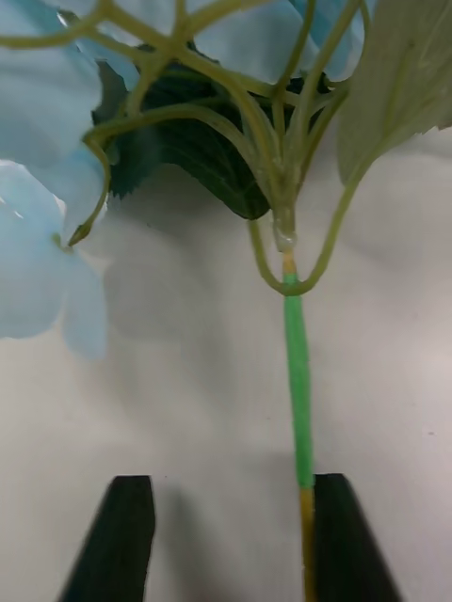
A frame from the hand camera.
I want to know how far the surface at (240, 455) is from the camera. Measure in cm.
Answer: Maybe 11.1 cm.
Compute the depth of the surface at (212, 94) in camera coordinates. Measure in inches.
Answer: Estimated at 4.4 in.
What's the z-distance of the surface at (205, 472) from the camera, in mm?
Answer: Close to 114 mm.
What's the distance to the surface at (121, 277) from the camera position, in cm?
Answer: That's 12.1 cm.
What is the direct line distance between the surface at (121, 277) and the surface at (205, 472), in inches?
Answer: Looks like 2.6 in.
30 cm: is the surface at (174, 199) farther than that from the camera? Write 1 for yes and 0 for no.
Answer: 0
